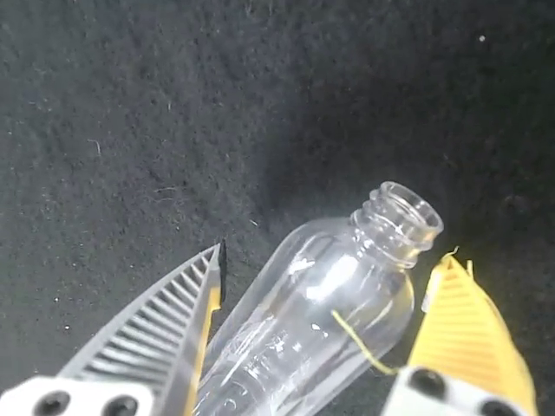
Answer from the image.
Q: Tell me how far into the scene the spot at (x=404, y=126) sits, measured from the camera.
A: Roughly 11.8 cm.
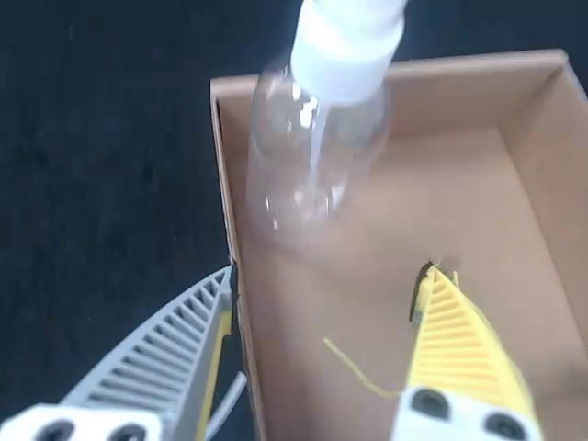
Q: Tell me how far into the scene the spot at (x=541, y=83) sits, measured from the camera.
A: Roughly 19.5 cm.
